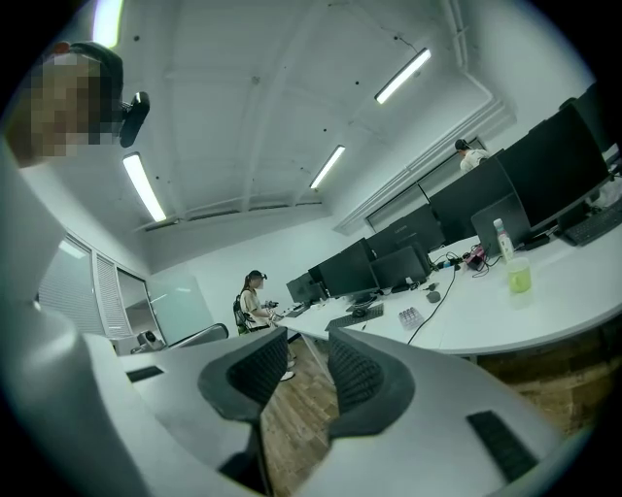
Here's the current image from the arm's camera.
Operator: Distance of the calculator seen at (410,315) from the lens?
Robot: That's 54.2 cm.
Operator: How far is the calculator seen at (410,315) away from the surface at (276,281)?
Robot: Roughly 277.9 cm.
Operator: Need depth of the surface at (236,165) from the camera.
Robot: About 224.8 cm.
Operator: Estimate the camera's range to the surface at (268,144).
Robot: Around 215.8 cm.
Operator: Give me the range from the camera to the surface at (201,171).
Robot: The depth is 194.9 cm.
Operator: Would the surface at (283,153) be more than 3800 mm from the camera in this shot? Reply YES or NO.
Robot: NO
